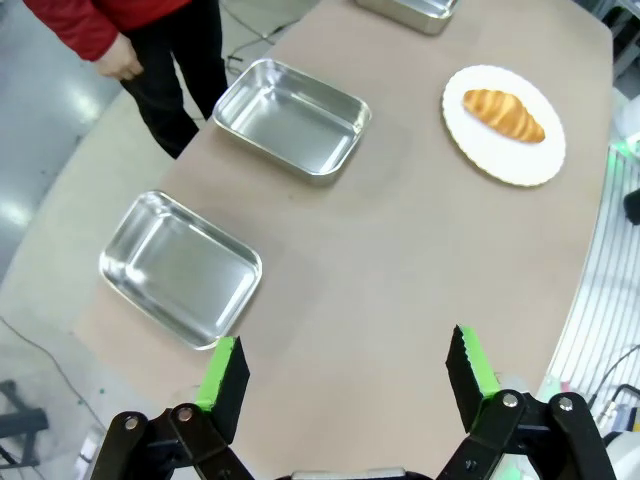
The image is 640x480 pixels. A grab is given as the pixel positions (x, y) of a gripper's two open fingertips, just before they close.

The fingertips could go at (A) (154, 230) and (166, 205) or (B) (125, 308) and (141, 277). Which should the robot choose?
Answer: B

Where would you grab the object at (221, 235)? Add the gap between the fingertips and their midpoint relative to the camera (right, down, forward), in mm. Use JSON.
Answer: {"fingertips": [[201, 236], [213, 217]], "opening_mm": 28, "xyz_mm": [-136, -22, 422]}

